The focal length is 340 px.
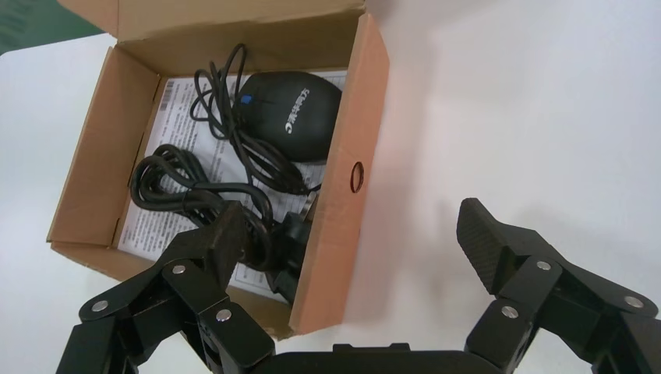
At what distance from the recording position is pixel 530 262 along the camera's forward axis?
0.100 meters

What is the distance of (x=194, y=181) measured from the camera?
0.805 feet

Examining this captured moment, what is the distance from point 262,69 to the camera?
27.6 cm

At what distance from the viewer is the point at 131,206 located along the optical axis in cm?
30.9

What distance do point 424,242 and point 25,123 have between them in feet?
1.664

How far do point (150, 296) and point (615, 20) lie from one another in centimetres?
25.3

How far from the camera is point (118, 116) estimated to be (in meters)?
0.303

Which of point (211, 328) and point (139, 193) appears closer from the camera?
point (211, 328)

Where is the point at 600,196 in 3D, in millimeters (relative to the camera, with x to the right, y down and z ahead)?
(135, 3, 169)

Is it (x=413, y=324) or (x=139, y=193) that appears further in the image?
(x=139, y=193)

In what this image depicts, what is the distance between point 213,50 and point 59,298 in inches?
11.15

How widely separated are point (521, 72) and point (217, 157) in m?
0.227

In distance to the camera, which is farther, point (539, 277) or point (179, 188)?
point (179, 188)

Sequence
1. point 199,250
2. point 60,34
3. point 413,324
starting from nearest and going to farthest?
1. point 199,250
2. point 413,324
3. point 60,34

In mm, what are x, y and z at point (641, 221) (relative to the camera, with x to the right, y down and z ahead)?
(148, 15, 161)

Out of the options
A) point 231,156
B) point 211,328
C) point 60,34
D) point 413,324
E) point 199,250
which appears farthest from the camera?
point 60,34

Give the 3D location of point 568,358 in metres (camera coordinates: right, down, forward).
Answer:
(0.115, 0.082, 0.164)

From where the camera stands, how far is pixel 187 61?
0.957 feet

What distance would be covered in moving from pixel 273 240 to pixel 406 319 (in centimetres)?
9.0

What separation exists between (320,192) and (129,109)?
0.779 feet

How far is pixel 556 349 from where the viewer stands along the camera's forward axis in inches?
6.56

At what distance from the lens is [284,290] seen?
212 mm

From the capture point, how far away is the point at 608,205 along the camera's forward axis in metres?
0.168
